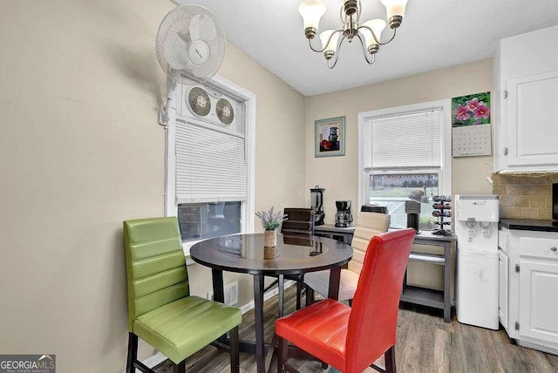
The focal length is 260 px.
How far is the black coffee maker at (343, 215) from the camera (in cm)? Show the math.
Edges: (344, 200), (343, 227)
True size ≈ 33.5 cm
Size in pixels = √((344 - 343)² + (227 - 200)²) = 27 px
Depth = focal length · true size / size in pixels = 260 · 33.5 / 27 = 322.6 cm
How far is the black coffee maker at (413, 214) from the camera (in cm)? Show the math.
Edges: (417, 201), (416, 232)
True size ≈ 32.5 cm
Size in pixels = √((417 - 416)² + (232 - 201)²) = 31 px
Depth = focal length · true size / size in pixels = 260 · 32.5 / 31 = 272.6 cm
